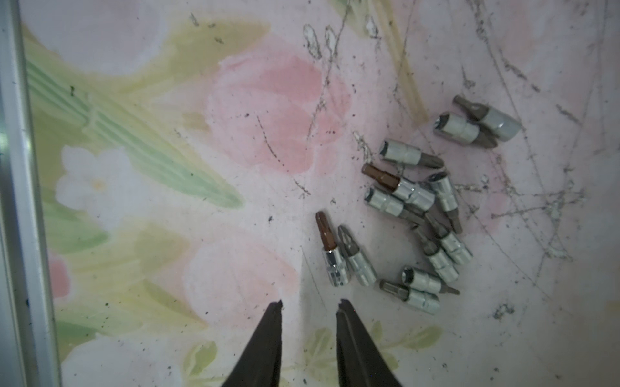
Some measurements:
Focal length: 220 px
Looking through the camera, the point at [542, 58] is about 4.4 inches away.
The camera is separated from the floral mat near [234, 167] by 4.5 inches.
The point at [442, 270] appears at a camera distance of 4.6 inches.
Looking through the camera, the point at [524, 165] is about 4.7 inches away.
The z-distance from the camera to the point at [213, 133] is 4.4 inches.
Relative to the camera, the point at [415, 329] sits at a depth of 5.2 inches.
